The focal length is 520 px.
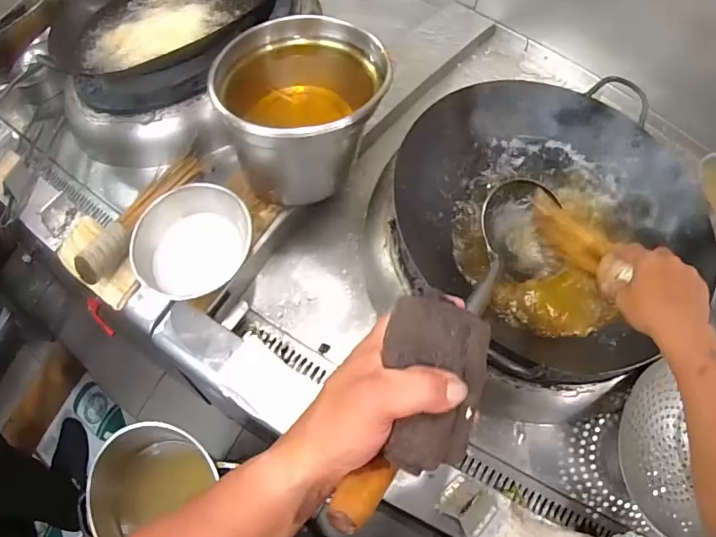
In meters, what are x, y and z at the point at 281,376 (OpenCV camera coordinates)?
(-0.106, 0.139, 0.680)

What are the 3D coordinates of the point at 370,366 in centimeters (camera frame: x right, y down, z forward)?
(0.7, 5.9, 31.4)

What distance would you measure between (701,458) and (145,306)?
71.7 centimetres

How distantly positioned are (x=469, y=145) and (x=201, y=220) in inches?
15.26

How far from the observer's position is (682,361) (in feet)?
1.197

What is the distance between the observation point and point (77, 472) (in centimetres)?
136.2

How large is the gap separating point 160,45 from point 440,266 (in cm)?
62.9

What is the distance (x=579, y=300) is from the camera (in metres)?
0.610

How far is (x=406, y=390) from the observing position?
0.285m

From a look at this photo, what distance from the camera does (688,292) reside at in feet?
1.307

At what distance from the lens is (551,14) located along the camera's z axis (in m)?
0.977

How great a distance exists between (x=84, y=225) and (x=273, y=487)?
668 mm

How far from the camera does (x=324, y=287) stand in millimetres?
789

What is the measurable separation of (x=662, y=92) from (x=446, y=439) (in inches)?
39.29

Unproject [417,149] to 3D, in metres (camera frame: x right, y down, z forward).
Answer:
(0.071, -0.154, 0.658)

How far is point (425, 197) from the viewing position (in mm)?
658

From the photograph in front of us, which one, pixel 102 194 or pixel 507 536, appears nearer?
pixel 507 536

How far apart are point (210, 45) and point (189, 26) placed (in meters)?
0.061

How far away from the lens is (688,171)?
0.650 meters
